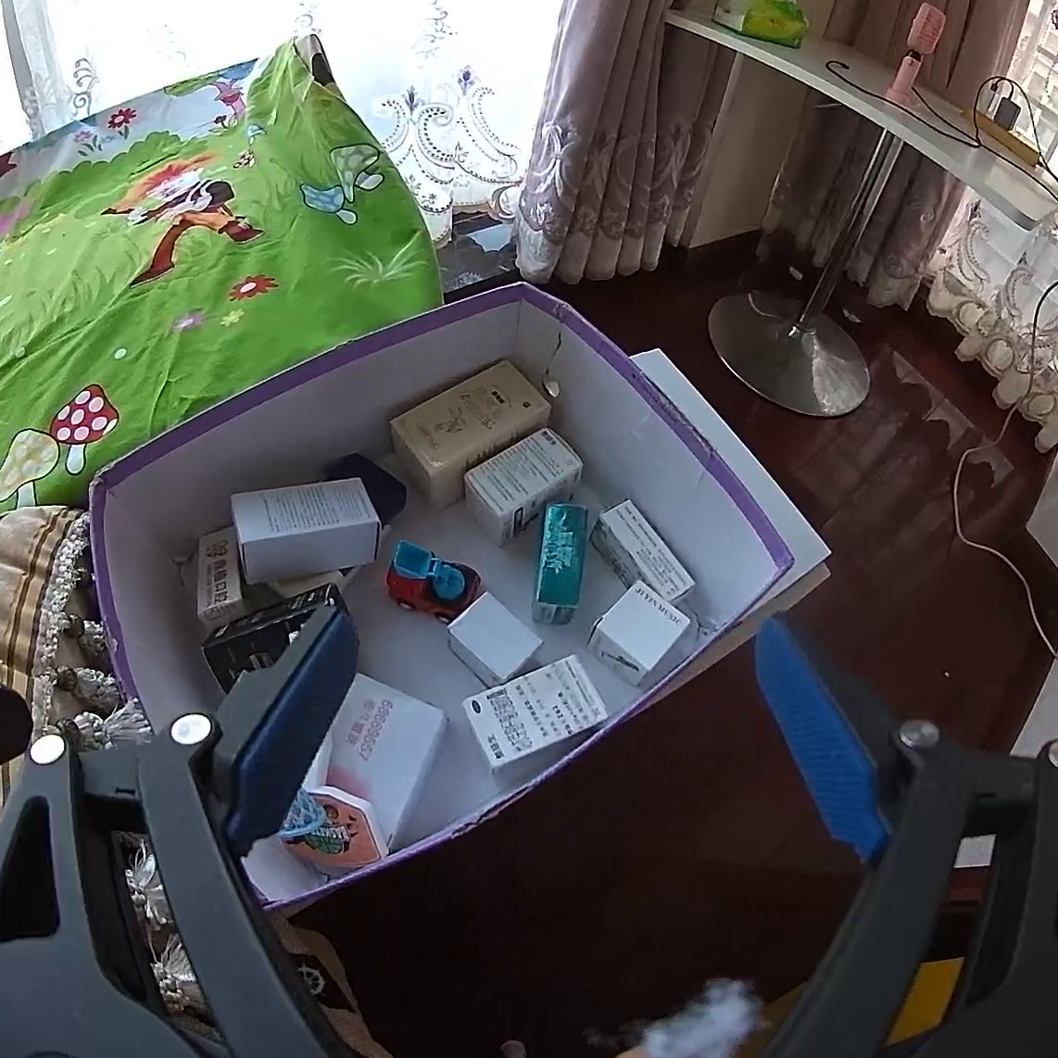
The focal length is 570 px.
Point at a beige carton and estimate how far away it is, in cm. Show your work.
Location: (472, 426)
Edge pixels: (408, 471), (536, 385)
Size in pixels = √((536 − 408)² + (471 − 385)²) = 154 px
Real size ≈ 10.4 cm
Depth = focal length × real size ÷ size in pixels = 570 × 10.4 ÷ 154 = 38.5 cm
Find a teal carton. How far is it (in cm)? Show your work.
Location: (560, 560)
Edge pixels: (553, 625), (567, 503)
Size in pixels = √((567 − 553)² + (625 − 503)²) = 123 px
Real size ≈ 7.6 cm
Depth = focal length × real size ÷ size in pixels = 570 × 7.6 ÷ 123 = 35.2 cm
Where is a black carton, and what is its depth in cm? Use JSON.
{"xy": [262, 636], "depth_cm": 26.2}
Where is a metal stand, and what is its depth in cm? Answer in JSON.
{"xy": [790, 344], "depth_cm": 124.8}
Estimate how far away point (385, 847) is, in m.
0.222
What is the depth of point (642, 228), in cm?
112.7
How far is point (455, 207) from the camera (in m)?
1.167
